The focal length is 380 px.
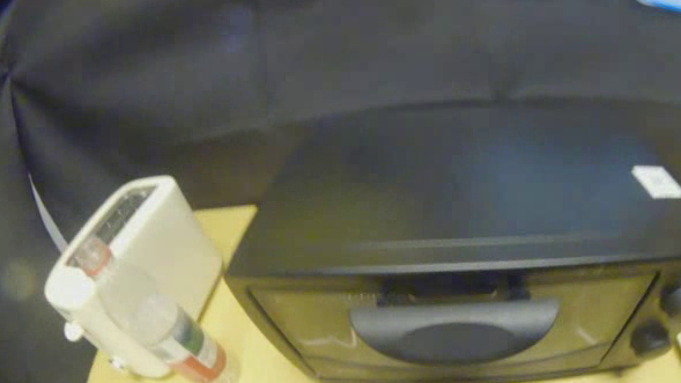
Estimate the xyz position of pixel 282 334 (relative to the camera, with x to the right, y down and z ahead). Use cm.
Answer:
(-4.6, 10.9, 24.1)

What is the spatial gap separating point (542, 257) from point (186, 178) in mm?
643

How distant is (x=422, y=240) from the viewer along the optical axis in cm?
18.9

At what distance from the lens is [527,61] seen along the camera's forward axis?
415 mm

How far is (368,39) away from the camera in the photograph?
453 millimetres

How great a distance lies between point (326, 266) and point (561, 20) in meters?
0.45

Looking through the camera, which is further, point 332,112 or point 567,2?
point 332,112

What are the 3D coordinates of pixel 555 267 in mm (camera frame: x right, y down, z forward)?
(102, 41, 152)

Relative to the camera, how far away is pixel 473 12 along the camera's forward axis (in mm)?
401

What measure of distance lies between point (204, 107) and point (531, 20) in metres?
0.49

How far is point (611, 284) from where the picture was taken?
150 millimetres

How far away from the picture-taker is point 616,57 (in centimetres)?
37.0

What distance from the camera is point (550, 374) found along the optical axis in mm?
228

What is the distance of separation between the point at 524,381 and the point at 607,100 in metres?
0.44

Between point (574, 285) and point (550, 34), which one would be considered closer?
point (574, 285)

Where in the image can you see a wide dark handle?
[456, 330]

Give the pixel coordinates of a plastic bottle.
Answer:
(153,322)

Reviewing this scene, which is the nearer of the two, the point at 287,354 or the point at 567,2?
the point at 287,354

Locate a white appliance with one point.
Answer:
[135, 258]

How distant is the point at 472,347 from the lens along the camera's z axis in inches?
6.06

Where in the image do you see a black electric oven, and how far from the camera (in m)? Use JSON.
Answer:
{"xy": [471, 275], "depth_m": 0.165}
